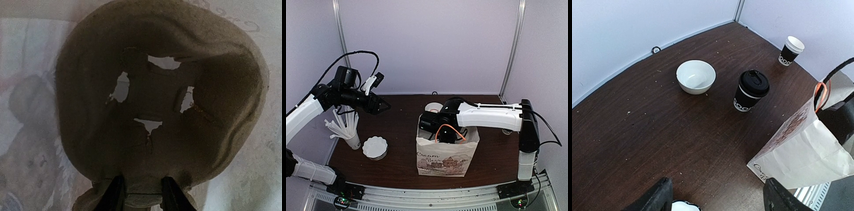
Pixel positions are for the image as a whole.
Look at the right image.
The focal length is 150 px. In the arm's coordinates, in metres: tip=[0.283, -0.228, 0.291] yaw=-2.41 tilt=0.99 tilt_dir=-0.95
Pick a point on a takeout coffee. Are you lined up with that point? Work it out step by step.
Takeout coffee: pixel (751, 91)
Where the gripper would land if it went straight down: (699, 189)
Gap right in the picture: about 0.110 m
Gap up in the picture: about 0.228 m
Picture right, in the arm's axes = (cos(yaw), sin(yaw)) = (cos(-2.41), sin(-2.41)) = (-0.744, -0.668)
Picture up, in the arm's axes = (-sin(yaw), cos(yaw)) = (0.668, -0.744)
Move = gap right * picture right + gap up * picture up = 0.110 * (-0.744, -0.668) + 0.228 * (0.668, -0.744) = (0.070, -0.243) m
Goal = tip + move = (0.283, -0.228) + (0.070, -0.243) = (0.353, -0.471) m
Length of the move = sqrt(0.070^2 + (-0.243)^2) = 0.253 m
Lined up (within 0.02 m)? 0.253 >= 0.02, so no
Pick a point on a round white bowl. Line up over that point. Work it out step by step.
Round white bowl: pixel (696, 77)
Where the gripper would land if it went straight down: (699, 189)
Gap right in the picture: about -0.036 m
Gap up in the picture: about 0.334 m
Picture right, in the arm's axes = (cos(yaw), sin(yaw)) = (cos(-2.41), sin(-2.41)) = (-0.744, -0.668)
Picture up, in the arm's axes = (-sin(yaw), cos(yaw)) = (0.668, -0.744)
Move = gap right * picture right + gap up * picture up = -0.036 * (-0.744, -0.668) + 0.334 * (0.668, -0.744) = (0.250, -0.224) m
Goal = tip + move = (0.283, -0.228) + (0.250, -0.224) = (0.533, -0.452) m
Length of the move = sqrt(0.250^2 + (-0.224)^2) = 0.336 m
Lined up already (within 0.02 m)? 0.336 >= 0.02, so no
